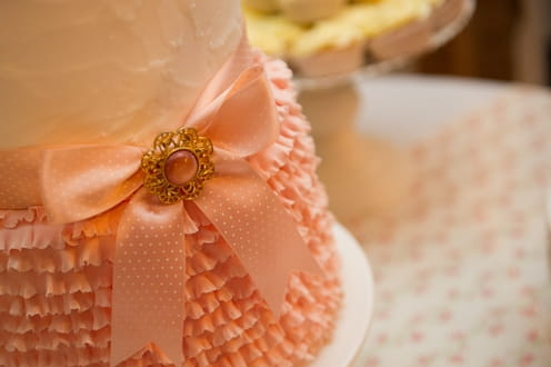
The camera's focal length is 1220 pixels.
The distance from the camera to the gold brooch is 559 mm.
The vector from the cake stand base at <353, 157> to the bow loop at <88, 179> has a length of 462 mm.
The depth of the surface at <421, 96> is 1090 mm.
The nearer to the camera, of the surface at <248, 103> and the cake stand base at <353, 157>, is the surface at <248, 103>.
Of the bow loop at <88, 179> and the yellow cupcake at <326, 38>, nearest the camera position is the bow loop.
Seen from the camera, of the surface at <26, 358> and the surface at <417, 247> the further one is the surface at <417, 247>.
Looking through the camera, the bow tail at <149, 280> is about 562 mm away.
